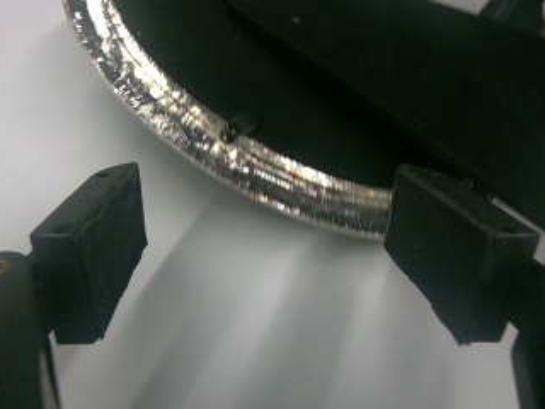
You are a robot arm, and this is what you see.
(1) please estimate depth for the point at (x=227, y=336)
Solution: 0.105 m
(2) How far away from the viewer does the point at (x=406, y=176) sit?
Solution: 0.090 m
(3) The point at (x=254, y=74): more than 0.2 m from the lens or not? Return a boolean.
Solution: false
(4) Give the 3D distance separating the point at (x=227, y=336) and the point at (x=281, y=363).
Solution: 0.017 m
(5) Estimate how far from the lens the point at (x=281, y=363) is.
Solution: 0.104 m
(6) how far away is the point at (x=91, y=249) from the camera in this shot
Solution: 0.068 m
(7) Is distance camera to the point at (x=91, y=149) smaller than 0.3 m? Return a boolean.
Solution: true
